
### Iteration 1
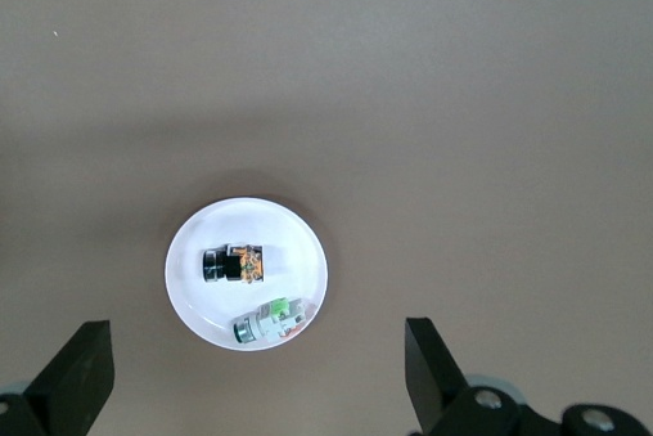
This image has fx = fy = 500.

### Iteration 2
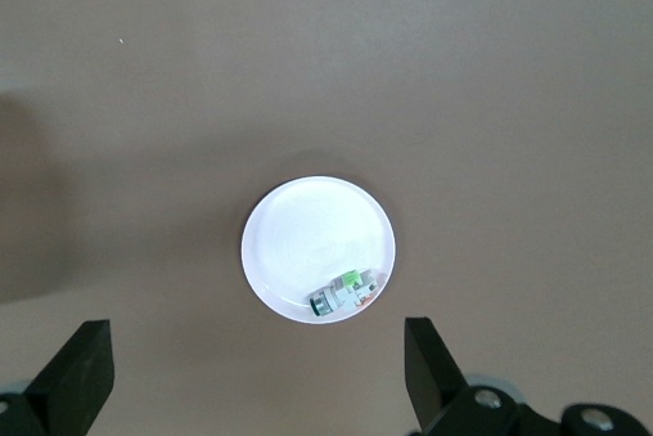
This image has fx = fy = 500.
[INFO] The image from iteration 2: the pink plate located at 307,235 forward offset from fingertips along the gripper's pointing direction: 43.6 centimetres
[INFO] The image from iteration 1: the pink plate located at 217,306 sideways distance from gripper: left by 7.1 centimetres
